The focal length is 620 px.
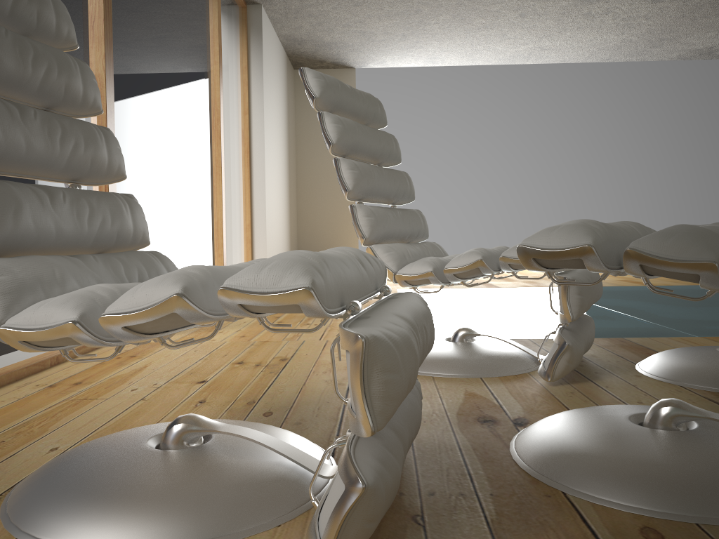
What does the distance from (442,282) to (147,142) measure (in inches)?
72.5

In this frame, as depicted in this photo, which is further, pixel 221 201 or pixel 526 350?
pixel 221 201

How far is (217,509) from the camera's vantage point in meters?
0.89

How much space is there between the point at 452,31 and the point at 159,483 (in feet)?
19.5

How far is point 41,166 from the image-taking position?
1.14 m

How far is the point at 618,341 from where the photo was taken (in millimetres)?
2380

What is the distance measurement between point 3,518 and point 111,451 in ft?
0.57

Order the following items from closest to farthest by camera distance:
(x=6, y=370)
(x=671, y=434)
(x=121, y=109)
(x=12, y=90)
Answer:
(x=671, y=434) → (x=12, y=90) → (x=6, y=370) → (x=121, y=109)

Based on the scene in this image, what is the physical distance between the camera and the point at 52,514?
887 millimetres

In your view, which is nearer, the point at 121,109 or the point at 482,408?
the point at 482,408

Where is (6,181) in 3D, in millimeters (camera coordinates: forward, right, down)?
(1005, -570, -112)

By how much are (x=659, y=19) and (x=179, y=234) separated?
504 cm

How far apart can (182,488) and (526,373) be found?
1205mm

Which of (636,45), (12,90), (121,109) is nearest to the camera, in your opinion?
(12,90)

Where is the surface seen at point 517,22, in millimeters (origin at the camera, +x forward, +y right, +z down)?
(5968, 1518, -2187)

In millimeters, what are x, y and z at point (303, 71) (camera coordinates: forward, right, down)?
(2001, -179, -578)

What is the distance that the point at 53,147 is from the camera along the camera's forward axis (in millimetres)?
1139

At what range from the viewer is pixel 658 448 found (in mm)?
1026

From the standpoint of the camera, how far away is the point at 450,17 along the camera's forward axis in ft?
19.1

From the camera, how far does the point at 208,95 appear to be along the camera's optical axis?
4165 mm

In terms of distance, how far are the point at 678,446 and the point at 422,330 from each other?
1.53ft

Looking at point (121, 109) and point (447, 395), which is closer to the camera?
point (447, 395)

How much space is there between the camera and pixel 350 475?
2.47ft
